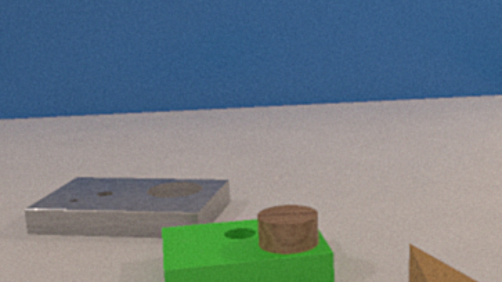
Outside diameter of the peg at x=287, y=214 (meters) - 0.04 m
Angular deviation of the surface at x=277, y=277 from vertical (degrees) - 0°
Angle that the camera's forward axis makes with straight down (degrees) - 77°
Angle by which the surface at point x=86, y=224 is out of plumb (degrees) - 0°
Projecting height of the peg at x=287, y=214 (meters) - 0.02 m
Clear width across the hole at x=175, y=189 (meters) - 0.05 m
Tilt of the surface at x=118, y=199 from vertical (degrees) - 89°
